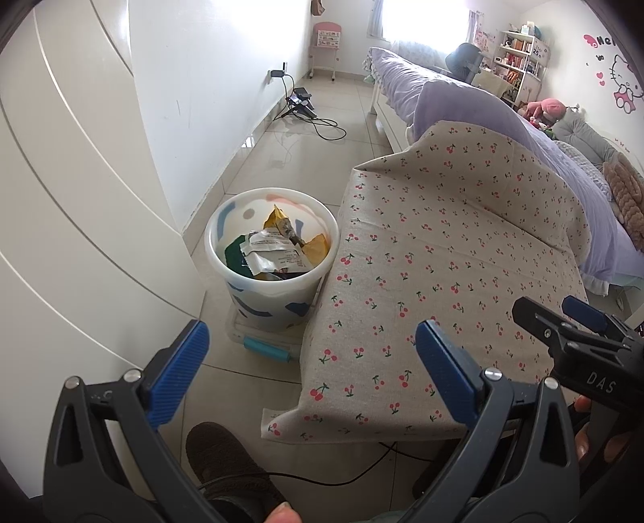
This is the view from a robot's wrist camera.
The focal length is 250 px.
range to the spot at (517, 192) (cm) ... 33.3
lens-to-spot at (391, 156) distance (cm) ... 40.4
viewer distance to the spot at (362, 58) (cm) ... 226.0
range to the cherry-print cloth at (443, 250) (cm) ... 32.6
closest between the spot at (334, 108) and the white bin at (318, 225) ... white bin at (318, 225)
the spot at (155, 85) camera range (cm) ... 35.3
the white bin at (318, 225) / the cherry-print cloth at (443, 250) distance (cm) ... 19.8
